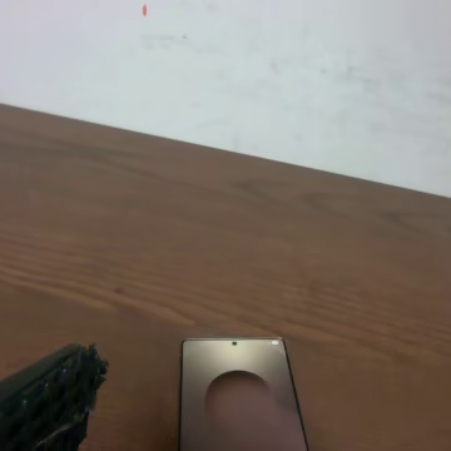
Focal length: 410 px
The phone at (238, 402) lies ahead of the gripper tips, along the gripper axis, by 5 in.
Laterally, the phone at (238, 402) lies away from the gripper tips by 1 in to the left.
